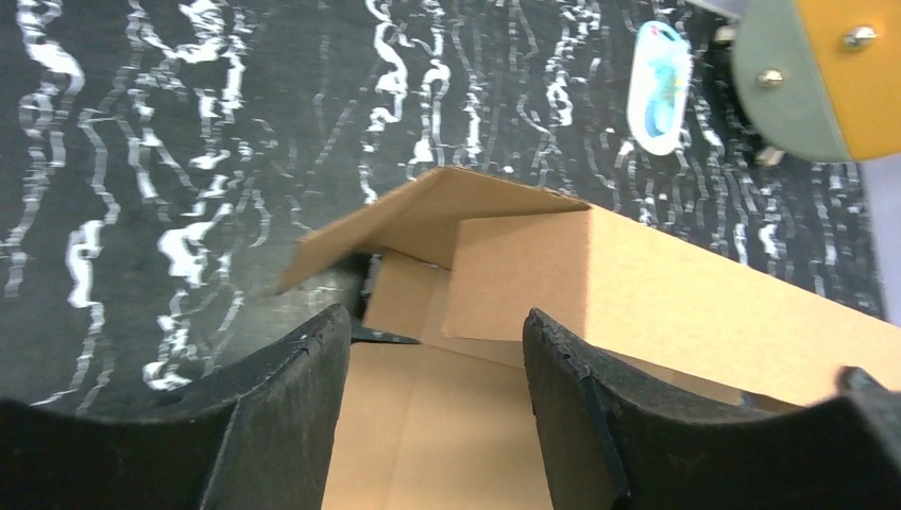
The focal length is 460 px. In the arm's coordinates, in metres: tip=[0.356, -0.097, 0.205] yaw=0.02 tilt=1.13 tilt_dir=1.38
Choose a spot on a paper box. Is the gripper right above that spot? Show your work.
Paper box: pixel (498, 249)
Spot straight below the gripper: (323, 336)
Error right in the picture ≈ 0.045 m
Error up in the picture ≈ 0.033 m
Picture right, in the arm's axes = (cos(yaw), sin(yaw)) = (cos(0.02), sin(0.02)) = (1.000, 0.020)
Picture up, in the arm's axes = (-sin(yaw), cos(yaw)) = (-0.020, 1.000)
Move = error right × picture right + error up × picture up = 0.045 × (1.000, 0.020) + 0.033 × (-0.020, 1.000) = (0.044, 0.034) m
Goal = tip + move = (0.356, -0.097) + (0.044, 0.034) = (0.400, -0.063) m
Distance to move = √(0.044² + 0.034²) = 0.056 m
Lined up (within 0.02 m)? 0.056 ≥ 0.02, so no
